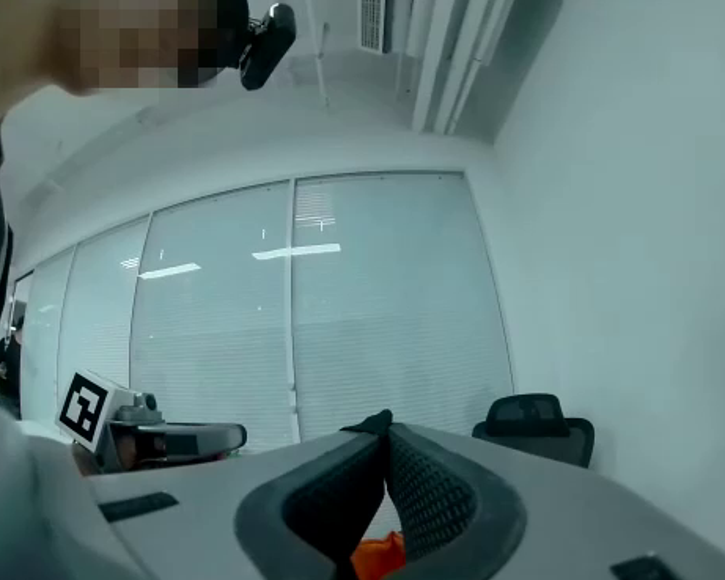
**From the camera, how far is the surface at 420,87?
(A) 198 centimeters (B) 126 centimeters (C) 311 centimeters**
B

**I want to know how far the surface at 527,176 is from the surface at 406,120.
(A) 177 centimeters (B) 501 centimeters (C) 298 centimeters (D) 105 centimeters**
D

**What's the camera's distance to the surface at 357,121?
(A) 166 centimeters (B) 19 centimeters (C) 80 centimeters (D) 39 centimeters**
A

**Measure how far the surface at 235,170 and the surface at 357,121 are from each other.
(A) 99 centimeters (B) 44 centimeters (C) 29 centimeters (D) 66 centimeters**
A

**camera distance: the surface at 376,396 less than the surface at 483,200?
(A) Yes (B) No**
A

**Let me know how far beyond the surface at 527,176 the surface at 235,170 sits along the viewing direction.
(A) 41 centimeters (B) 20 centimeters (C) 10 centimeters (D) 5 centimeters**
A

**how far away is the surface at 406,120 from the camera in this shot
(A) 251 centimeters (B) 166 centimeters**
B

